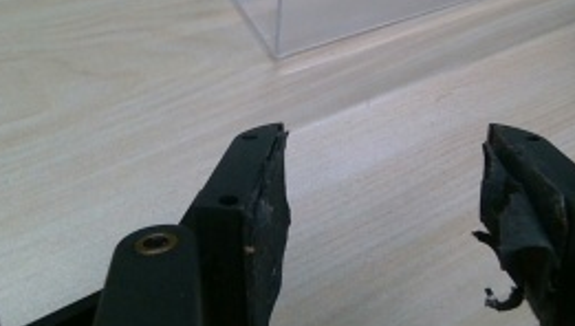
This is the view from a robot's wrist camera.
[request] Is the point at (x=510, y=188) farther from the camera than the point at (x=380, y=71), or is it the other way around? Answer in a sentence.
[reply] Of the point at (x=510, y=188) and the point at (x=380, y=71), the one with the larger depth is the point at (x=380, y=71).
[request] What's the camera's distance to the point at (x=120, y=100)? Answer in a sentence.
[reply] Looking through the camera, the point at (x=120, y=100) is about 8.1 in away.
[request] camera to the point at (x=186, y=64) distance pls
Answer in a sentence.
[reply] The camera sees the point at (x=186, y=64) at a depth of 8.6 in.
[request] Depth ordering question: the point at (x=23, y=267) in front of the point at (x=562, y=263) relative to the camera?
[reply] No.
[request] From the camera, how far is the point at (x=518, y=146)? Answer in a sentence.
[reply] The point at (x=518, y=146) has a depth from the camera of 3.5 in.
